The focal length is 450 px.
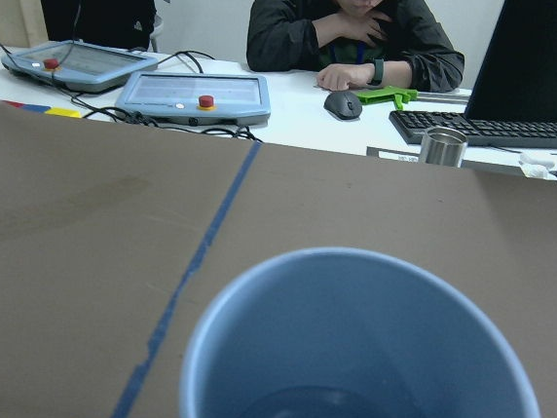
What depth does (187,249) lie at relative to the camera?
1.306 feet

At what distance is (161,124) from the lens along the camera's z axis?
846 mm

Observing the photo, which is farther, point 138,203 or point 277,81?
point 277,81

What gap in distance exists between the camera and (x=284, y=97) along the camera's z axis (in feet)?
3.352

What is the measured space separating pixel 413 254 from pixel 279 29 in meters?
0.892

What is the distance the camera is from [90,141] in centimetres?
56.0

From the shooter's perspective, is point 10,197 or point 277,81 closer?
point 10,197

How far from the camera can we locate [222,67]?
3.881ft

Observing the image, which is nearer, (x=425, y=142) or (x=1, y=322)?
(x=1, y=322)

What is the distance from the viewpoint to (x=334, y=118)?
937 millimetres

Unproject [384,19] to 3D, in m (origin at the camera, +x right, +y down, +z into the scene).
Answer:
(0.272, -0.487, 1.154)

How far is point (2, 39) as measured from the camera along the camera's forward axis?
1.207 meters

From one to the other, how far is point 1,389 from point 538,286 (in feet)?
1.348

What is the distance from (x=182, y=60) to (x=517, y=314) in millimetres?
1050

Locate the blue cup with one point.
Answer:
(362, 357)

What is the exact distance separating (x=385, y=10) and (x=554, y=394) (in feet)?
3.490

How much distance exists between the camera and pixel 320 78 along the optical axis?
1.078 m

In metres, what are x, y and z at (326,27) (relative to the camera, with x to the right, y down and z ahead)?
(0.123, -0.461, 1.144)
